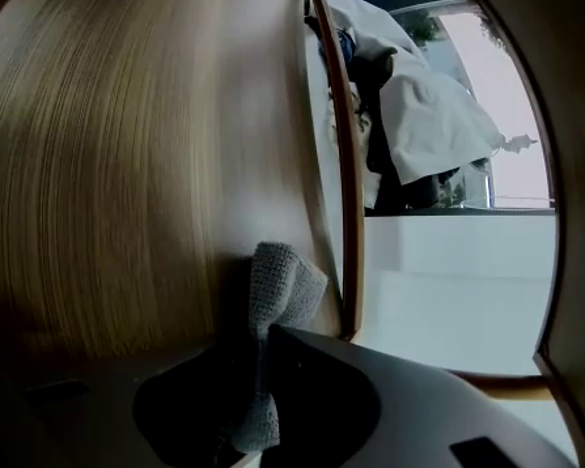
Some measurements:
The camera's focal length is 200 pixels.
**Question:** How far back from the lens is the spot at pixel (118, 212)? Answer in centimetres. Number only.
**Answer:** 5.4

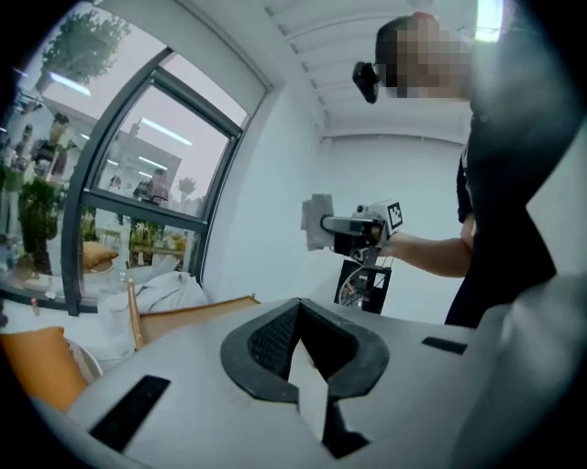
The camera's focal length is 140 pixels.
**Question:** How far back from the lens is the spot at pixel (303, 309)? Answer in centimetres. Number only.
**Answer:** 9.5

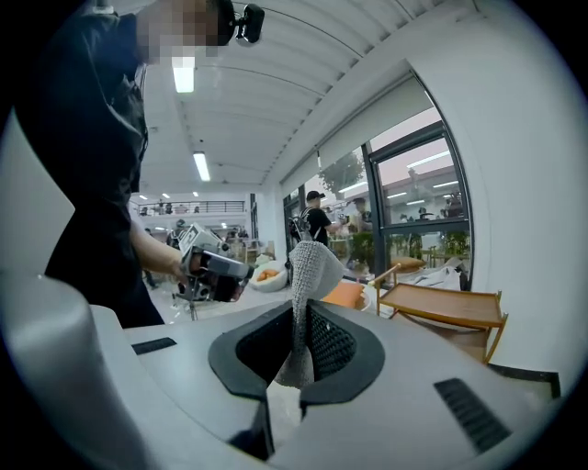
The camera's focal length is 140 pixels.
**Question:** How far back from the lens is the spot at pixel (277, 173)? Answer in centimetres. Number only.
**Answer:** 319.8

